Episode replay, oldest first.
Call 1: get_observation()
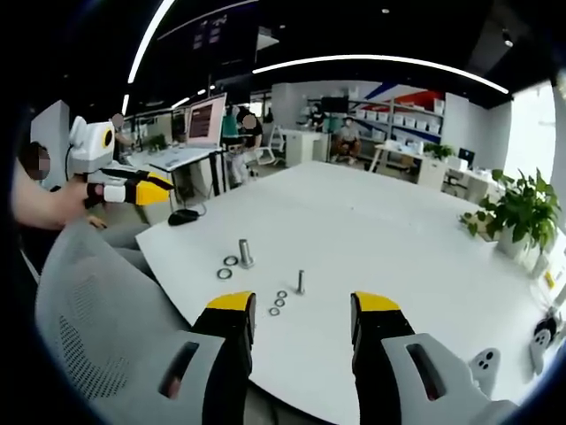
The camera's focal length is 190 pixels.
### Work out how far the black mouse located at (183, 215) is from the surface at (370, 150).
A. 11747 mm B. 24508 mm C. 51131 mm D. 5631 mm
D. 5631 mm

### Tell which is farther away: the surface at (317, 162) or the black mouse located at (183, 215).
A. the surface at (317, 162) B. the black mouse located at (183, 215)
A. the surface at (317, 162)

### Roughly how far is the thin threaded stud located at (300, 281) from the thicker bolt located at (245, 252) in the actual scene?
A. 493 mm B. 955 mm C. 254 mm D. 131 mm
D. 131 mm

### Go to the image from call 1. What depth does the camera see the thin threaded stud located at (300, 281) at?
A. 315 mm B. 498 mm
A. 315 mm

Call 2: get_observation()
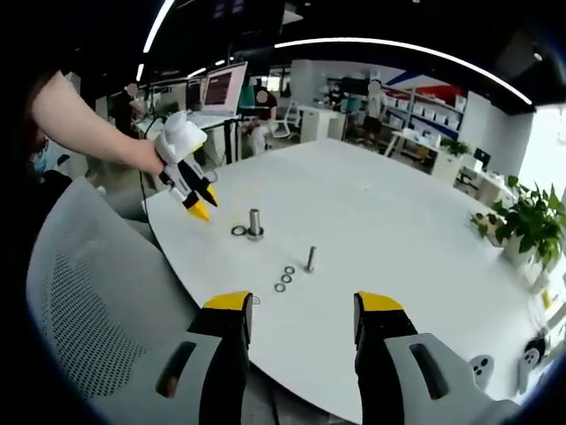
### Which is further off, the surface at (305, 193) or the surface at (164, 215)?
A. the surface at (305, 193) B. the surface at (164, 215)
A. the surface at (305, 193)

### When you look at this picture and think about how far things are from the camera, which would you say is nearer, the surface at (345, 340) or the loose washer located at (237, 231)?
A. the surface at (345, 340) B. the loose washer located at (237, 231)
A. the surface at (345, 340)

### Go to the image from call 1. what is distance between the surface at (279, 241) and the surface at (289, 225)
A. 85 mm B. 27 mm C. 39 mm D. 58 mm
A. 85 mm

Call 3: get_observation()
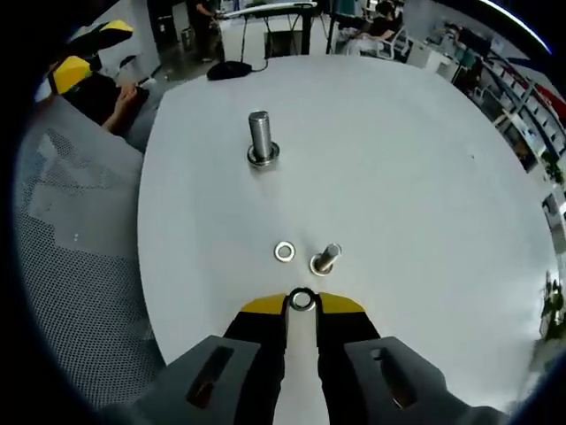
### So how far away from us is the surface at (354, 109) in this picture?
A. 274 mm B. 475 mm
A. 274 mm

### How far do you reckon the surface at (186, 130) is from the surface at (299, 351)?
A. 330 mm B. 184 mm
A. 330 mm

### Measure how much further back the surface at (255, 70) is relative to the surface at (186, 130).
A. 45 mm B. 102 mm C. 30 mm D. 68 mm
B. 102 mm

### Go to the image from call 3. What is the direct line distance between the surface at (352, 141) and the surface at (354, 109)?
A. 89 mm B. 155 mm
A. 89 mm

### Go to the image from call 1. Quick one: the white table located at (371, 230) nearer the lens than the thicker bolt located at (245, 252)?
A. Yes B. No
B. No

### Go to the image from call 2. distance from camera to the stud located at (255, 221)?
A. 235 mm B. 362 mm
B. 362 mm

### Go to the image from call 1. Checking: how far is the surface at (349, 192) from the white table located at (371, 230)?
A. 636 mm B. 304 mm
B. 304 mm

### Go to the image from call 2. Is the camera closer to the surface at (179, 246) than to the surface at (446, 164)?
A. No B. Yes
B. Yes

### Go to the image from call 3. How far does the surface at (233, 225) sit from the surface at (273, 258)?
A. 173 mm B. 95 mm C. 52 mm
C. 52 mm

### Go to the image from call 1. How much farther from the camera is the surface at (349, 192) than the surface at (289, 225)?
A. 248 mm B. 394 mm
A. 248 mm

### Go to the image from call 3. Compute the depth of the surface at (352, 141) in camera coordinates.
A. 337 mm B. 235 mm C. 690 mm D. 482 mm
B. 235 mm

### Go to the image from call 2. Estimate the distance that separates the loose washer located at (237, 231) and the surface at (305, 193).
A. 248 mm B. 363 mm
A. 248 mm

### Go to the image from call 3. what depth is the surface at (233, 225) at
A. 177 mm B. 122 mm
A. 177 mm

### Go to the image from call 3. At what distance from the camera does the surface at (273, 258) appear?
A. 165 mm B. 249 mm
A. 165 mm

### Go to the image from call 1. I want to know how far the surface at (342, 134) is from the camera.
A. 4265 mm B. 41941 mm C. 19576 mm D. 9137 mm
A. 4265 mm

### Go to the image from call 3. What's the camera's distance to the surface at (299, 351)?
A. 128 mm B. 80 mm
A. 128 mm

